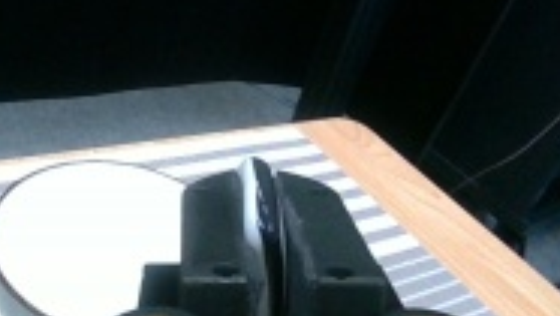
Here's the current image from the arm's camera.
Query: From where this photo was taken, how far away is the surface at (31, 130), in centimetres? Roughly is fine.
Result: Somewhere near 135 centimetres.
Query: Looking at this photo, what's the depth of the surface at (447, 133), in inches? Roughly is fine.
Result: It's about 59 inches away.
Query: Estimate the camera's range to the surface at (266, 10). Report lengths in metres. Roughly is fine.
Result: Roughly 1.50 metres.
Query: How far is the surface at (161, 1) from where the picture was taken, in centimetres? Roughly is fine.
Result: Its depth is about 135 centimetres.
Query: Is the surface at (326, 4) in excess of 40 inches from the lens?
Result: Yes
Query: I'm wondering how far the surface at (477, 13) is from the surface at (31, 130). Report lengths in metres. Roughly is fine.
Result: 0.94 metres
